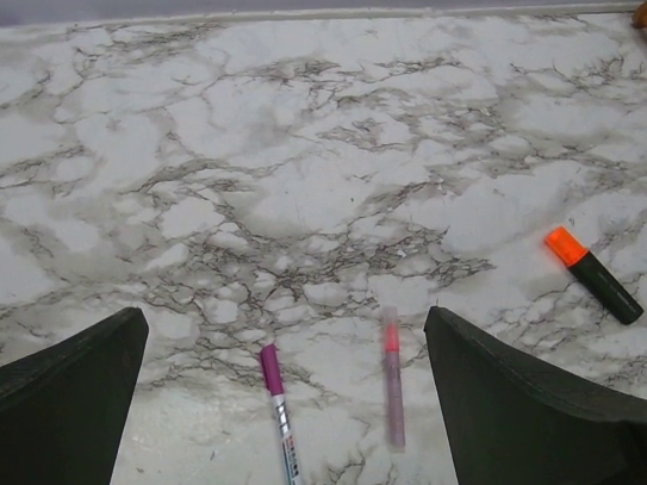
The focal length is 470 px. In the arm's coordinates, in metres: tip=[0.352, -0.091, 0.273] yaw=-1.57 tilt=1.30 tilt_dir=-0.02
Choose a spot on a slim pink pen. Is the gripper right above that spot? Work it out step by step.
Slim pink pen: pixel (390, 313)
Spot straight below the gripper: (273, 412)
Gap right in the picture ~ 0.103 m
Gap up in the picture ~ 0.086 m
Picture right, in the arm's axes = (cos(yaw), sin(yaw)) = (cos(-1.57), sin(-1.57)) = (0.001, -1.000)
Picture up, in the arm's axes = (-sin(yaw), cos(yaw)) = (1.000, 0.001)
Move = gap right * picture right + gap up * picture up = 0.103 * (0.001, -1.000) + 0.086 * (1.000, 0.001) = (0.086, -0.103) m
Goal = tip + move = (0.352, -0.091) + (0.086, -0.103) = (0.438, -0.194) m
Distance to move = sqrt(0.086**2 + (-0.103)**2) = 0.134 m
Lined up (within 0.02 m)? 0.134 >= 0.02, so no
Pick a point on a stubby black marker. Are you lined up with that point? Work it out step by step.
Stubby black marker: pixel (583, 265)
Spot straight below the gripper: (273, 412)
Gap right in the picture ~ 0.288 m
Gap up in the picture ~ 0.133 m
Picture right, in the arm's axes = (cos(yaw), sin(yaw)) = (cos(-1.57), sin(-1.57)) = (0.001, -1.000)
Picture up, in the arm's axes = (-sin(yaw), cos(yaw)) = (1.000, 0.001)
Move = gap right * picture right + gap up * picture up = 0.288 * (0.001, -1.000) + 0.133 * (1.000, 0.001) = (0.133, -0.288) m
Goal = tip + move = (0.352, -0.091) + (0.133, -0.288) = (0.485, -0.379) m
Distance to move = sqrt(0.133**2 + (-0.288)**2) = 0.317 m
Lined up (within 0.02 m)? 0.317 >= 0.02, so no
